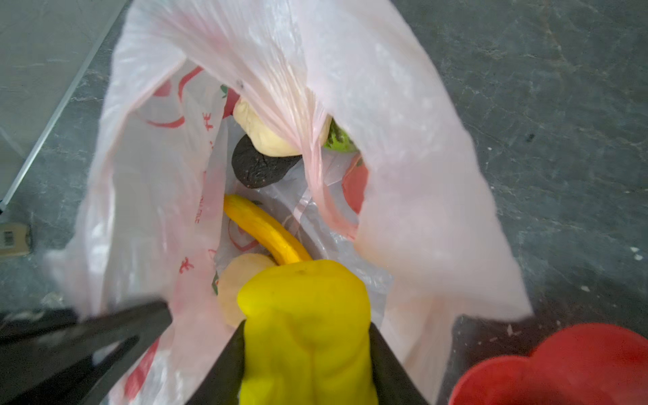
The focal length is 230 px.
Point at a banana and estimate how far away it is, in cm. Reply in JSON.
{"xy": [266, 231], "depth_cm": 22.8}
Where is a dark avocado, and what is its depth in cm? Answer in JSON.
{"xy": [260, 167], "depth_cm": 22.1}
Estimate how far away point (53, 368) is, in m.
0.085
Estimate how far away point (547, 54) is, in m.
0.227
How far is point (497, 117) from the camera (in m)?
0.230
